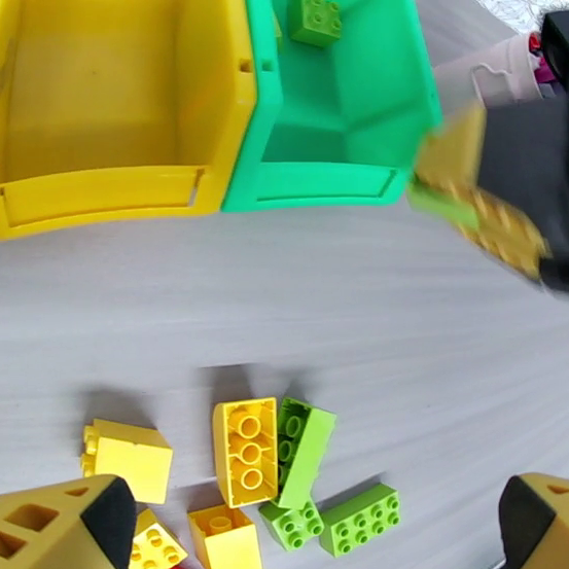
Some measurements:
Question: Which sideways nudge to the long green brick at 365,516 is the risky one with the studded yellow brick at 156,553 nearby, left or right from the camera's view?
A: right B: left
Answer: B: left

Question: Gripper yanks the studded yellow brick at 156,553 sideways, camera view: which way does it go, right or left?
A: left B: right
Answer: B: right

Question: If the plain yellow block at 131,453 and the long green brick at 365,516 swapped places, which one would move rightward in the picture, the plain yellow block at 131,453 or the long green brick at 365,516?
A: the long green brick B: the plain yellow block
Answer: B: the plain yellow block

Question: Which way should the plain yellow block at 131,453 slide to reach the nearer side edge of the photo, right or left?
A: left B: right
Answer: A: left

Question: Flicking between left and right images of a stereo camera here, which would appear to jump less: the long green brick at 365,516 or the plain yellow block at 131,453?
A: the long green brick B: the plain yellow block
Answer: A: the long green brick

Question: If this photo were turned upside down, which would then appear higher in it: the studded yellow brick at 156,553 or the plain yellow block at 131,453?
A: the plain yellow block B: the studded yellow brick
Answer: B: the studded yellow brick

